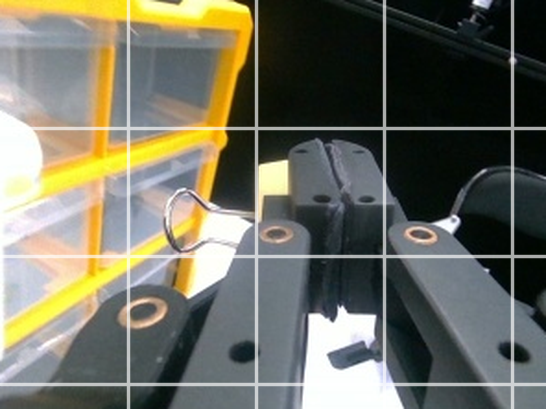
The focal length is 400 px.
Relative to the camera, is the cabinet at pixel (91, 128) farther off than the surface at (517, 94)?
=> no
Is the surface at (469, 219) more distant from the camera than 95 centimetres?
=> yes
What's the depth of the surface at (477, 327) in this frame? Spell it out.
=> six centimetres
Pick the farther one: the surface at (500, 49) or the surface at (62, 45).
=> the surface at (500, 49)
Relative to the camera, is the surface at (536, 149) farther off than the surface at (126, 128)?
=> yes
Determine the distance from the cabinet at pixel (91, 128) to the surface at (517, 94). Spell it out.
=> one hundred twenty-one centimetres
